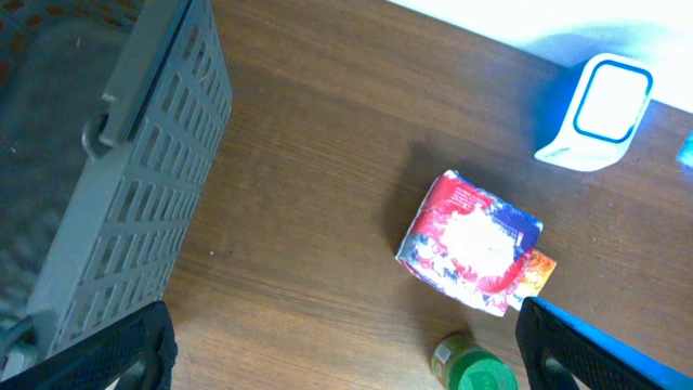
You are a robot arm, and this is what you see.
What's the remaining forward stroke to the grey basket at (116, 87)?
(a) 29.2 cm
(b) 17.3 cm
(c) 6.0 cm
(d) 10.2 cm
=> d
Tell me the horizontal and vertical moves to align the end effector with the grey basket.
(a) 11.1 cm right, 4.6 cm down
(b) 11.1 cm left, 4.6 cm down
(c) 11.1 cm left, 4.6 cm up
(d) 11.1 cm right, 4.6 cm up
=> c
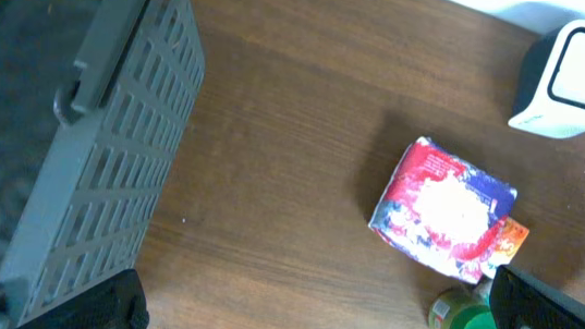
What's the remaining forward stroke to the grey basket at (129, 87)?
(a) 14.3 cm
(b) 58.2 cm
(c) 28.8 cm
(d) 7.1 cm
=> a
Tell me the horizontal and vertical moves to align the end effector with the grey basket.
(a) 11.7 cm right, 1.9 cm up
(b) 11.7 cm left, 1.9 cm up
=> b
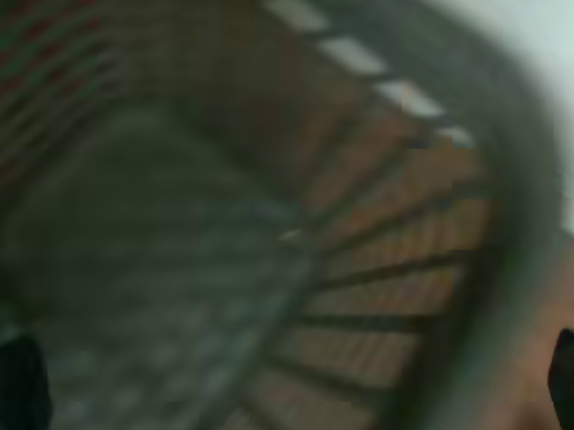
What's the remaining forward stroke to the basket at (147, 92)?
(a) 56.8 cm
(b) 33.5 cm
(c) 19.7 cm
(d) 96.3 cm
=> b
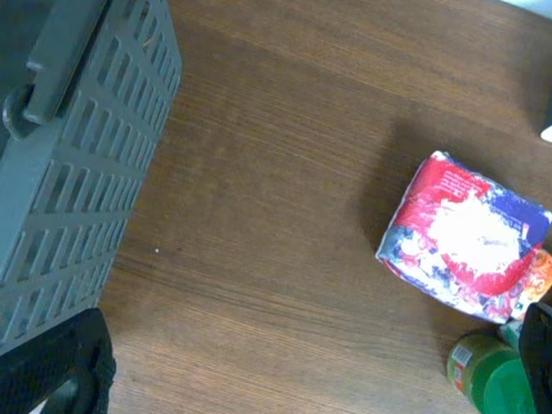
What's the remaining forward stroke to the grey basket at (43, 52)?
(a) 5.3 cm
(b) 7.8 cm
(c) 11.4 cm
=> c
